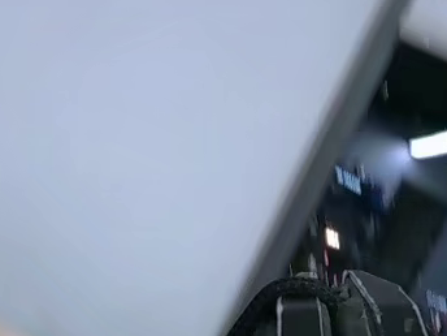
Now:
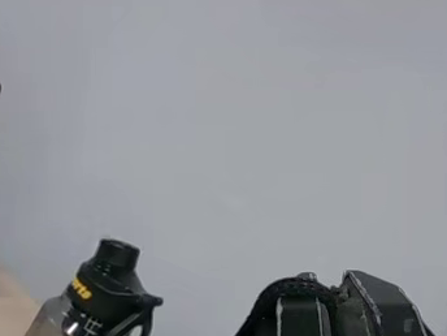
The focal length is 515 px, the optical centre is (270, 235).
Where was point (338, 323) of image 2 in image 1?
on the gripper
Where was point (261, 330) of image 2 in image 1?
on the gripper
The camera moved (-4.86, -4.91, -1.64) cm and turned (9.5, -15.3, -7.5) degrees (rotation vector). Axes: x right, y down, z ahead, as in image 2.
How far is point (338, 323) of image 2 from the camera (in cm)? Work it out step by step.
In image 1: it moves with the camera, so can't triangulate
Depth by eye ≈ 7.7 cm
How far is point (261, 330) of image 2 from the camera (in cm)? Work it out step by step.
In image 1: it moves with the camera, so can't triangulate
Depth by eye ≈ 7.6 cm
